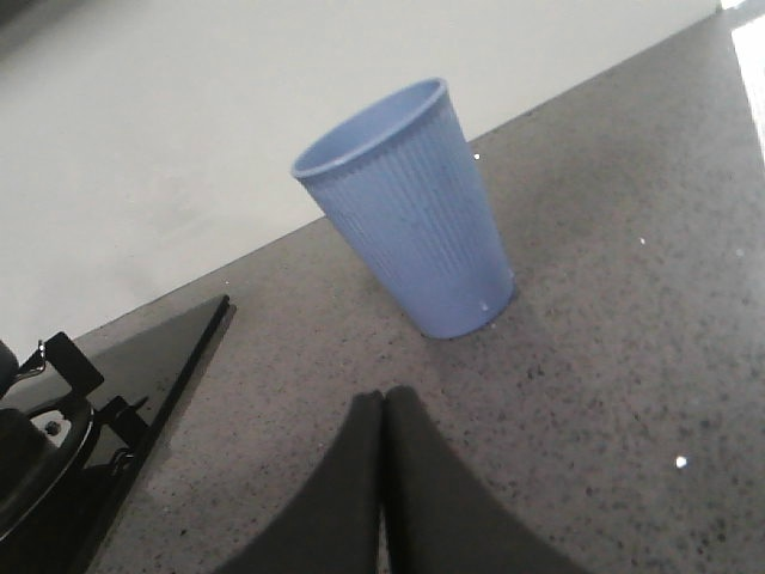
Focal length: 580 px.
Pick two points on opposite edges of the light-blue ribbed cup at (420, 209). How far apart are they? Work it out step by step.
Actual size: about 12.6 cm
Edges: (359, 112), (490, 319)
Size in the image = sqrt((490 - 359)^2 + (319 - 112)^2) = 245 px
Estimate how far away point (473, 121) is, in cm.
53.3
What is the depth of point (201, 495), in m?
0.29
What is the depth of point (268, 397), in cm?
33.6
